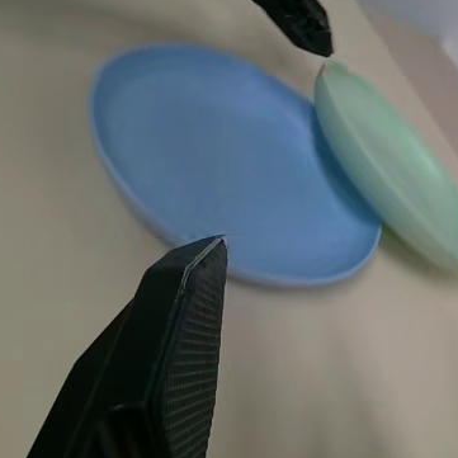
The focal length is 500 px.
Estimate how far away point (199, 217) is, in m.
0.263
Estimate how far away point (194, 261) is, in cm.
8.0
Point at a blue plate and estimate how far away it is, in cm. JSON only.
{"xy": [300, 225], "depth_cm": 31.2}
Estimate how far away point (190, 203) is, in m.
0.267
